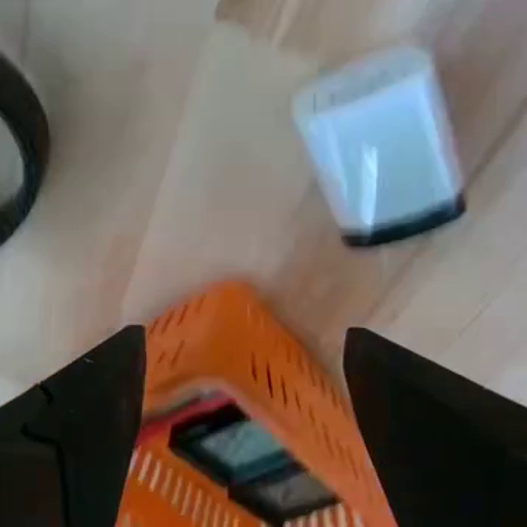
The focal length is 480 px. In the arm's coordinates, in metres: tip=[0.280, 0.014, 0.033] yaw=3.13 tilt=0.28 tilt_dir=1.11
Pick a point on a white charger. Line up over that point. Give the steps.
White charger: at (371, 114)
Where the gripper would land: (253, 241)
Offset right in the image: about 0.021 m
Offset up in the image: about 0.047 m
Image right, in the arm's axes = (cos(yaw), sin(yaw)) = (cos(3.13), sin(3.13)) = (-1.000, 0.012)
Image up, in the arm's axes = (-sin(yaw), cos(yaw)) = (-0.012, -1.000)
Move = offset right * image right + offset up * image up = 0.021 * (-1.000, 0.012) + 0.047 * (-0.012, -1.000) = (-0.022, -0.047) m
Target = tip + move = (0.280, 0.014) + (-0.022, -0.047) = (0.258, -0.033) m
Length of the move = sqrt((-0.022)^2 + (-0.047)^2) = 0.052 m
Lined up before the move (within 0.02 m)? 0.052 >= 0.02, so no
